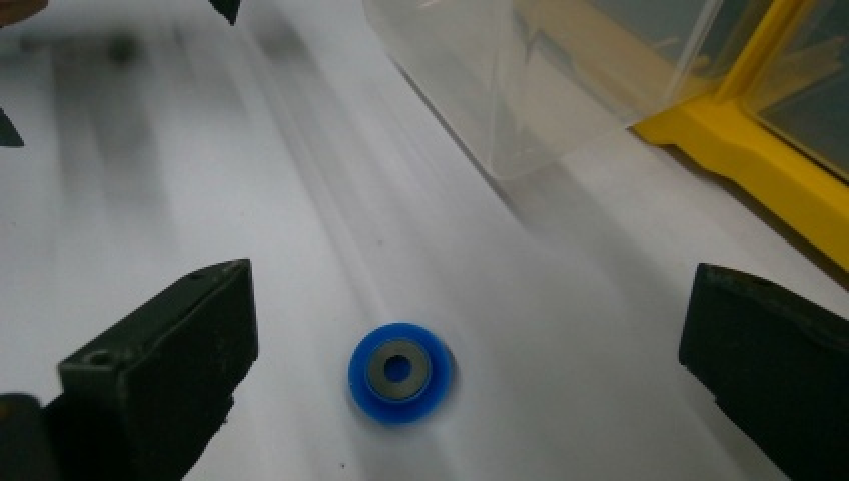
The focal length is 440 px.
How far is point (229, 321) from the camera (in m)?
0.074
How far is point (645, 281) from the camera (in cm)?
14.4
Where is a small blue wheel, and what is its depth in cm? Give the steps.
Location: (399, 369)
Endpoints: (349, 373), (451, 373)
Size in the image = 451 - 349 = 102 px
Actual size: about 2.9 cm
Depth = focal length * actual size / size in the image = 440 * 2.9 / 102 = 12.5 cm
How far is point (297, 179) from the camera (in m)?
0.178
